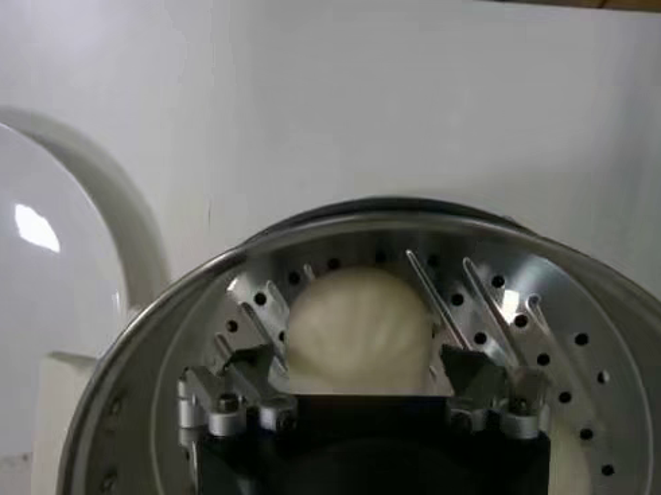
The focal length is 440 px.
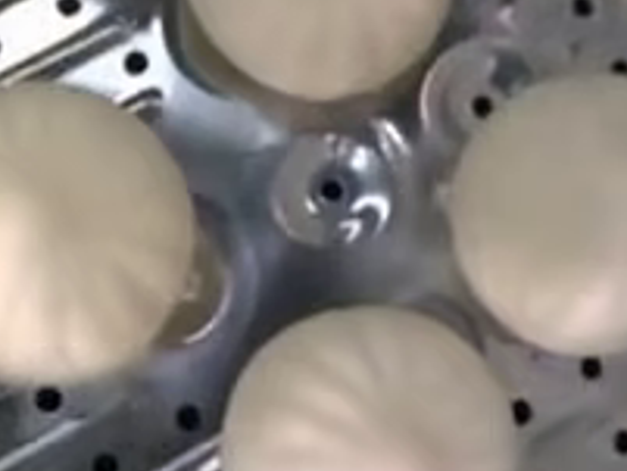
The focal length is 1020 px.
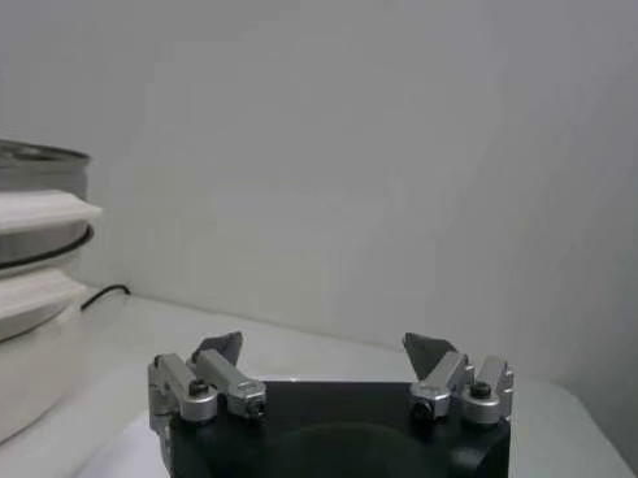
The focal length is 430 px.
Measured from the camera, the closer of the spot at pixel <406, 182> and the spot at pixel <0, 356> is the spot at pixel <0, 356>.
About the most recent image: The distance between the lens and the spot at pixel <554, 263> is 53.3 centimeters.
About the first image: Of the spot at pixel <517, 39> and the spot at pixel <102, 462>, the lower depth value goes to the spot at pixel <102, 462>.
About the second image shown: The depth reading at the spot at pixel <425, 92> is 29.3 centimeters.
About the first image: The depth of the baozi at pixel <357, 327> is 23.1 centimeters.
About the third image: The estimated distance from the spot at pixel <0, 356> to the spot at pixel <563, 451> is 50.1 centimeters.
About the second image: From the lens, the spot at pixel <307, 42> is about 26.4 centimeters away.
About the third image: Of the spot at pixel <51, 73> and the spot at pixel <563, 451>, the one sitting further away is the spot at pixel <51, 73>.
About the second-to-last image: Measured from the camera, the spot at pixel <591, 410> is 28.1 centimeters away.
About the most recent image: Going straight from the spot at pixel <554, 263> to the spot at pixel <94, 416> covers 53.2 centimeters.
